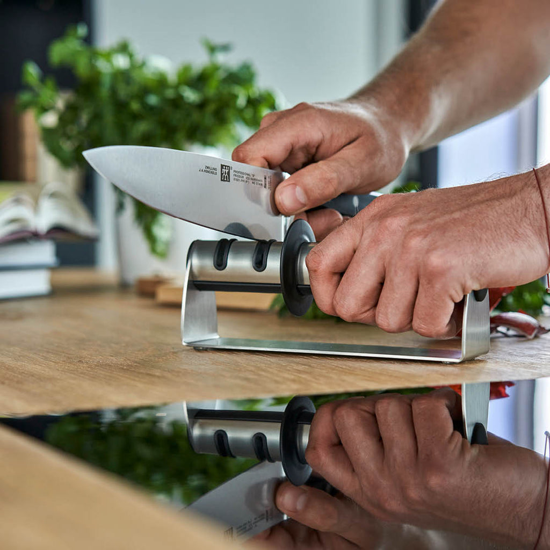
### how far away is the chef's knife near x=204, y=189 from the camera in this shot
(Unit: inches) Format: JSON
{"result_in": 28.5}

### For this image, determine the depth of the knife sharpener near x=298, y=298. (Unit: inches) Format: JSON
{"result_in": 29.4}

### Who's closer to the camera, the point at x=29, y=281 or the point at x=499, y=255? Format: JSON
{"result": "point at x=499, y=255"}

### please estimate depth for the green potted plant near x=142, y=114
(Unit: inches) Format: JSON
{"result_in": 51.9}

